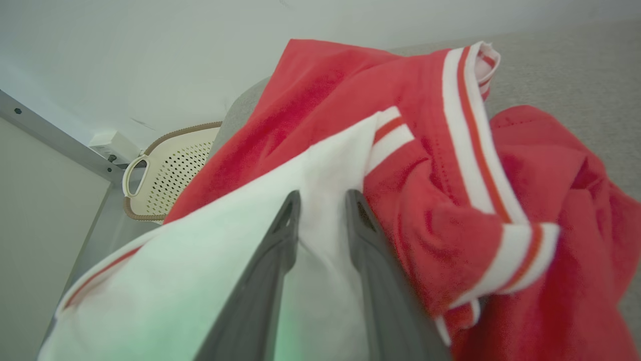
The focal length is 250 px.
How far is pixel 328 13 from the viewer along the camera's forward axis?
331 mm

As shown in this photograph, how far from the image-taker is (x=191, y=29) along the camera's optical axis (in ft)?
1.207

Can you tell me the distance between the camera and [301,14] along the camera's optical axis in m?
0.336

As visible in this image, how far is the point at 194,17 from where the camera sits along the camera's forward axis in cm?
35.1

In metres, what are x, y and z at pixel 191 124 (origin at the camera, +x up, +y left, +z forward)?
(0.110, 0.276, 0.536)

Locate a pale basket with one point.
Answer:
(171,173)

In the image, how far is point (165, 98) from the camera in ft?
1.594

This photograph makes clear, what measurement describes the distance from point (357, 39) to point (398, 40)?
0.060 metres

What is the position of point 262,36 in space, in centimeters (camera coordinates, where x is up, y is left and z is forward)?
(20.8, 8.2, 36.7)

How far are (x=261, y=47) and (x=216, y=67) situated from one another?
0.309 feet

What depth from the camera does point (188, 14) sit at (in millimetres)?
349

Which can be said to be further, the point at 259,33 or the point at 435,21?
the point at 259,33

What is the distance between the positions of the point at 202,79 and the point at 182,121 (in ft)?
0.454

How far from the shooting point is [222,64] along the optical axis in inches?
16.31

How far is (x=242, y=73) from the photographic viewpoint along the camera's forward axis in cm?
42.5

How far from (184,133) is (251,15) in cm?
33.2
